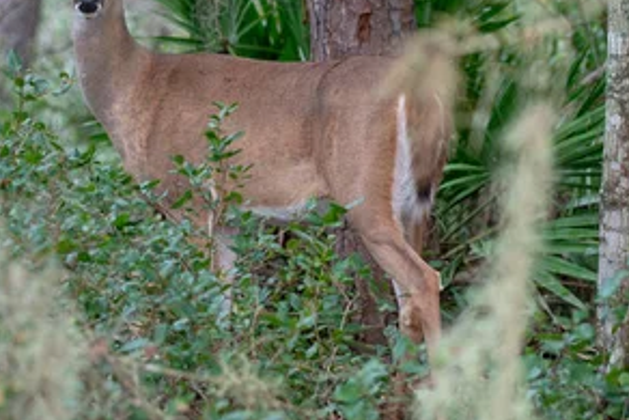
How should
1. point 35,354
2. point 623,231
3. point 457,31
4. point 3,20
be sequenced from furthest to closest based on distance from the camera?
point 3,20 → point 457,31 → point 623,231 → point 35,354

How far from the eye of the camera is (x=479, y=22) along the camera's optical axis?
15.6m

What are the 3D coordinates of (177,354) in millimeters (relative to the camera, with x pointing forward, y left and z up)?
(9922, 423, -447)

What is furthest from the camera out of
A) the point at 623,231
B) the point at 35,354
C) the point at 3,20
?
the point at 3,20

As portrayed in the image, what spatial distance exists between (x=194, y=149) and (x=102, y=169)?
2298 millimetres

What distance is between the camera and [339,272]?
10.9 metres

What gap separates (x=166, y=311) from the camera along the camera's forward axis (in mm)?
10387

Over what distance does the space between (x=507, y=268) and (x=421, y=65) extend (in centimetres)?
580

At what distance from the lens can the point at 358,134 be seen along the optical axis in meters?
13.8

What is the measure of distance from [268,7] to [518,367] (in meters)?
8.98

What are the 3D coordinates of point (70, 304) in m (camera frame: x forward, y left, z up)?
(9.23, 0.70, -0.27)

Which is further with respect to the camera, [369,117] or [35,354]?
[369,117]

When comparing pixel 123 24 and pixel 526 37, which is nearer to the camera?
pixel 526 37

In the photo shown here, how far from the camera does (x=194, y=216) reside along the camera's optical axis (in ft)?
45.7

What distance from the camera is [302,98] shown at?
14245mm

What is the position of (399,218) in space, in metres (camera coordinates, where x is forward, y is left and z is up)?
(13.89, -0.37, -0.04)

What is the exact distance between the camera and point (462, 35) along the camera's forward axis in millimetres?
15113

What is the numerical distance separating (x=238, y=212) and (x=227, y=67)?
11.7 feet

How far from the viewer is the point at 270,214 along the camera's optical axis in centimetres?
1436

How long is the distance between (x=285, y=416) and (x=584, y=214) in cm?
684

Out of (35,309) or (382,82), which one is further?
(382,82)

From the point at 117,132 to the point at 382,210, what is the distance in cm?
238

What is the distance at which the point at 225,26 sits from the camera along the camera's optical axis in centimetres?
1654
